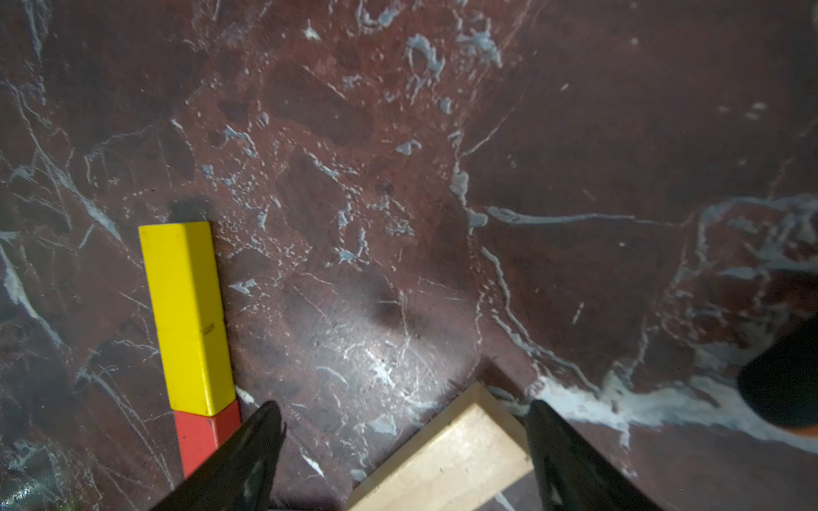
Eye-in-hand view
### Tell me the sideways offset of the yellow bar located at x=177, y=245 relative to the end effector. Measure in cm. Number only. Positive means left.
10.5

### Tell me the sideways offset of the red block relative to the end effector. Measure in cm. Number only. Positive means left.
10.3

### How far in the gripper's pointing direction does the red block lie beyond the fingertips? Measure in cm. Number only.
2.9

### What forward advance puts the fingertips level with the yellow bar located at x=177, y=245? Measure in cm. Number only.
5.6

